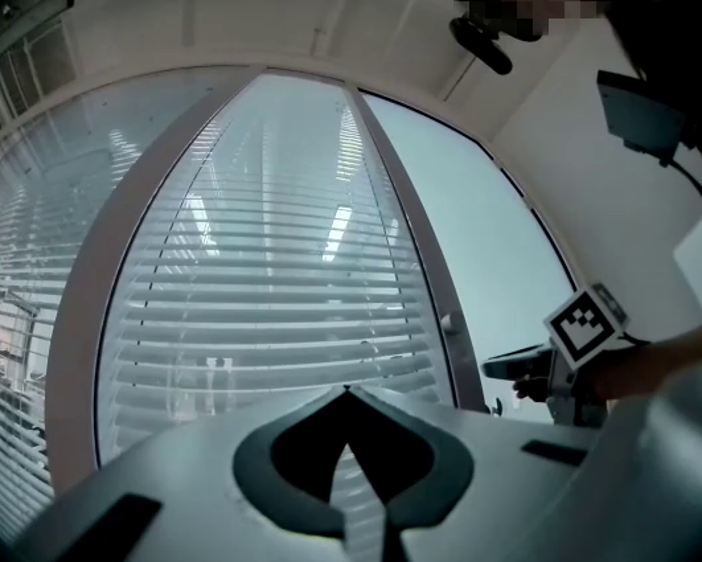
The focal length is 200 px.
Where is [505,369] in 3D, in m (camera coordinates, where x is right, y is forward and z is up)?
(0.201, 0.206, -0.114)

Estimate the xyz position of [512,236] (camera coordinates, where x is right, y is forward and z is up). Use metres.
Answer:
(0.504, 0.519, 0.144)

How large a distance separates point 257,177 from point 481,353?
0.449 meters

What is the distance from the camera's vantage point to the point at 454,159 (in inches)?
25.68

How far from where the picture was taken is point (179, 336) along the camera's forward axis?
15.9 cm

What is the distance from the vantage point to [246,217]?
0.799 feet

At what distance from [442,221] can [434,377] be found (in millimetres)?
312

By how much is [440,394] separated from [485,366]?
8.2 cm

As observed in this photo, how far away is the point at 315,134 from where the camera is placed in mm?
396

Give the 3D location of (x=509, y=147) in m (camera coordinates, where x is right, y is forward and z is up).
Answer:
(1.166, 1.084, 0.996)

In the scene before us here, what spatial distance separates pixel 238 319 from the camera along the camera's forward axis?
0.189 meters

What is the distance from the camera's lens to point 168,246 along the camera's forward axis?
188 mm

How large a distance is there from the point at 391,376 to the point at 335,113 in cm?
67.7

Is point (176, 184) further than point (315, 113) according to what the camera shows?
No

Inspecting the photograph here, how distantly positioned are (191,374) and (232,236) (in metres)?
0.164

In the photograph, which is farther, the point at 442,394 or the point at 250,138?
the point at 250,138

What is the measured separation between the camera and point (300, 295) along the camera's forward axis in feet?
0.727

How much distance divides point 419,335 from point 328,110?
25.66 inches

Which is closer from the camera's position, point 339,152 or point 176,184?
point 176,184

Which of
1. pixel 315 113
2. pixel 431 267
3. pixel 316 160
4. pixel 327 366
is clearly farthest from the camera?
pixel 315 113

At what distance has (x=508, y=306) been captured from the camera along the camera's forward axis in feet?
1.139

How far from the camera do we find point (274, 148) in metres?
0.327

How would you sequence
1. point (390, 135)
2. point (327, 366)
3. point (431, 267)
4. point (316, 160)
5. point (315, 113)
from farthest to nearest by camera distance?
point (390, 135)
point (315, 113)
point (316, 160)
point (431, 267)
point (327, 366)
